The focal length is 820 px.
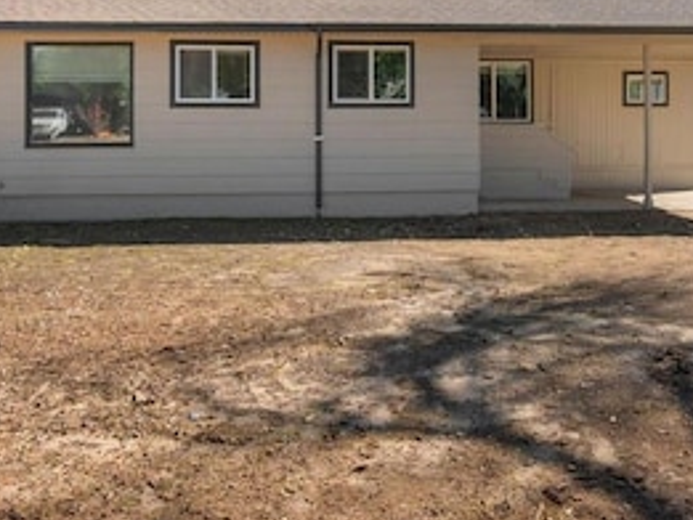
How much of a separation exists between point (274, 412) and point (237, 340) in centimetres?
141

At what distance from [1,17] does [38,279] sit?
457cm

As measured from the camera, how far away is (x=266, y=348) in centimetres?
566

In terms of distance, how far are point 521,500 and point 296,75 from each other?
8801 millimetres

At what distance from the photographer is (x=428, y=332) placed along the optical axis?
6022 mm

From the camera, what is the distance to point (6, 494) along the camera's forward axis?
142 inches

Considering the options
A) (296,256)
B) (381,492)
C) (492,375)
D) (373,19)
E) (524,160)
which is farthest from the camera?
(524,160)

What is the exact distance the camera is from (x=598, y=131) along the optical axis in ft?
50.7

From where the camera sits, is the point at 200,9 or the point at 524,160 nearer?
the point at 200,9

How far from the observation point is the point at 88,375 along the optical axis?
5146 millimetres

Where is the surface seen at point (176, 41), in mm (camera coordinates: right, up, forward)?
(-2374, 3082, 11183)

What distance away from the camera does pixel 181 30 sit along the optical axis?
10687mm

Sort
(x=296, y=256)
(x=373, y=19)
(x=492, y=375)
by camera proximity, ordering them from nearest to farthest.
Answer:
(x=492, y=375)
(x=296, y=256)
(x=373, y=19)

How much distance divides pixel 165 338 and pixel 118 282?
6.69 feet

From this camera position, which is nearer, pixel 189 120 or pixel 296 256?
pixel 296 256

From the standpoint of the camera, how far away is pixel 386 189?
11862 millimetres

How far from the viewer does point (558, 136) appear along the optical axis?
15291 millimetres

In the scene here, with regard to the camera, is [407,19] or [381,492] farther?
[407,19]

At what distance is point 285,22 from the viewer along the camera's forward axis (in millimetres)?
10811

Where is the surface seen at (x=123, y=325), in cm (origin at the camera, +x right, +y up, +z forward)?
(-166, -45, 628)

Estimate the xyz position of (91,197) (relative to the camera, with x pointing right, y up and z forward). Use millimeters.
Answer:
(-3545, 911, 11490)

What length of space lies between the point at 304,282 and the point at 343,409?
328 centimetres

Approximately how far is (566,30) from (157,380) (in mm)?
8251
